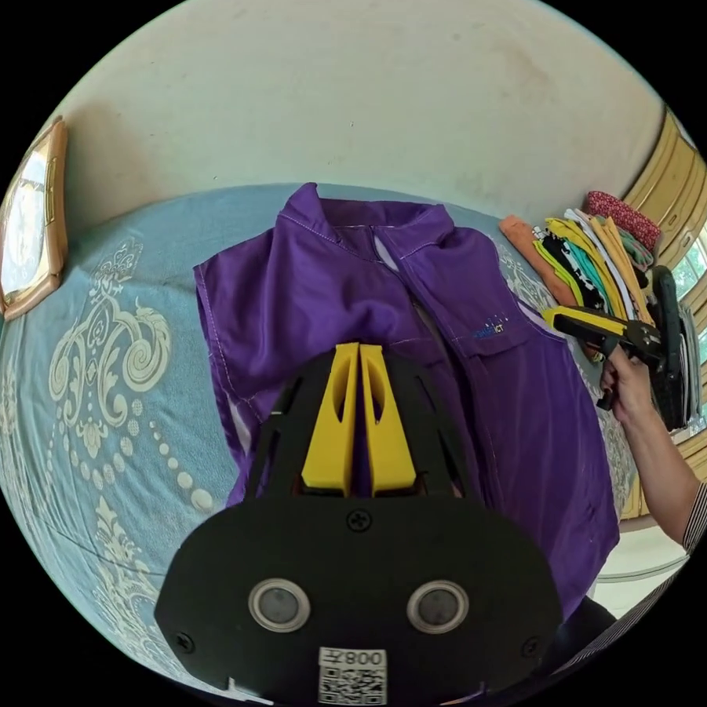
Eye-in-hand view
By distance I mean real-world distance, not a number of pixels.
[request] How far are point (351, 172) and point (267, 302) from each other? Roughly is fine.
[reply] It comes to 33 cm.
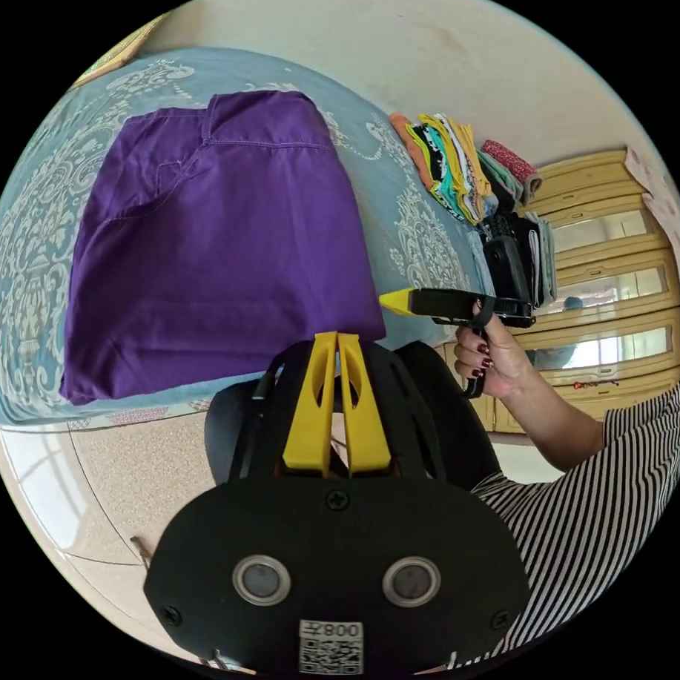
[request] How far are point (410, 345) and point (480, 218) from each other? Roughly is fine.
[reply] It comes to 68 cm.
